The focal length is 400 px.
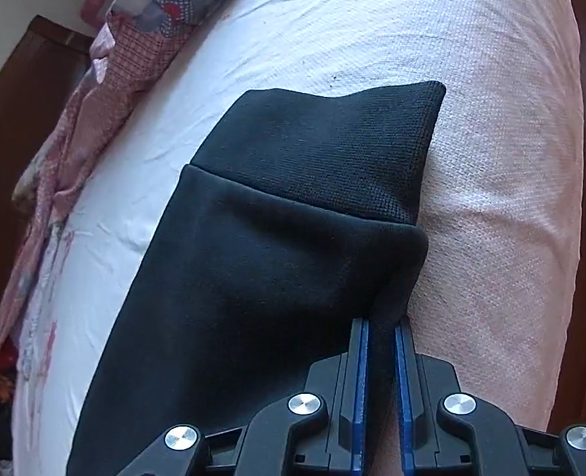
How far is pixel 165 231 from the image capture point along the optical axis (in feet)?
0.616

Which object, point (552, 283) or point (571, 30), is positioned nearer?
point (552, 283)

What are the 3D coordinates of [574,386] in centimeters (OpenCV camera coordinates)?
(36.3, 20.6, 40.3)

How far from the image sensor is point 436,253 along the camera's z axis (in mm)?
126

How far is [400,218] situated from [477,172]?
38 mm

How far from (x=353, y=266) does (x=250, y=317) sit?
0.040 m

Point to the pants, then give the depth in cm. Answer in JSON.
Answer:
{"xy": [266, 264], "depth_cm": 13.5}

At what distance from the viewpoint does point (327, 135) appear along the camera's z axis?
0.148 m

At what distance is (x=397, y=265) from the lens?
11.6 centimetres

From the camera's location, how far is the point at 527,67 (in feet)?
0.486

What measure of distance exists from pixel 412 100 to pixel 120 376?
0.190 meters

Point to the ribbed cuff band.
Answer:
(330, 148)

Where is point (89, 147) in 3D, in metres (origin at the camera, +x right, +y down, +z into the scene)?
(-0.444, -0.185, 0.755)

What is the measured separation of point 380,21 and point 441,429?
185 mm

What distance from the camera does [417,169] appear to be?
0.129 metres

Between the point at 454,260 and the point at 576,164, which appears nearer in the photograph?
the point at 454,260

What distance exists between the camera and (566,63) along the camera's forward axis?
0.171 m

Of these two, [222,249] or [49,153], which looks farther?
[49,153]

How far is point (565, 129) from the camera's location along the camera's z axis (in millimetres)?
157
